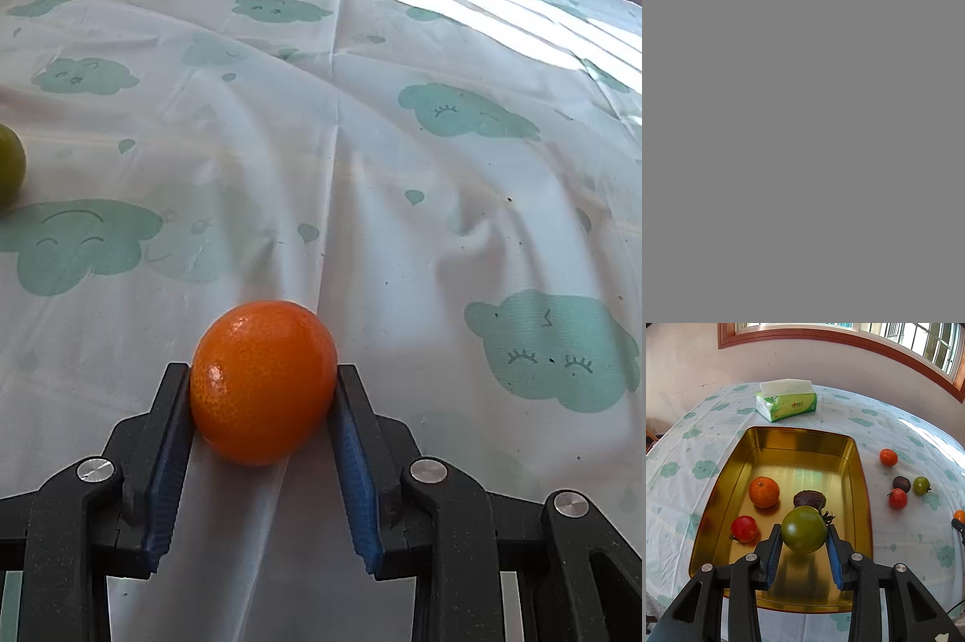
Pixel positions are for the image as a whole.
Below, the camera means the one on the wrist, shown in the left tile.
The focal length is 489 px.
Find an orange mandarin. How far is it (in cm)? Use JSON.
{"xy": [262, 383], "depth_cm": 10.1}
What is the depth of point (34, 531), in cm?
6.0
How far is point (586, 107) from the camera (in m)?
0.229
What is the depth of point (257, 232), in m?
0.165
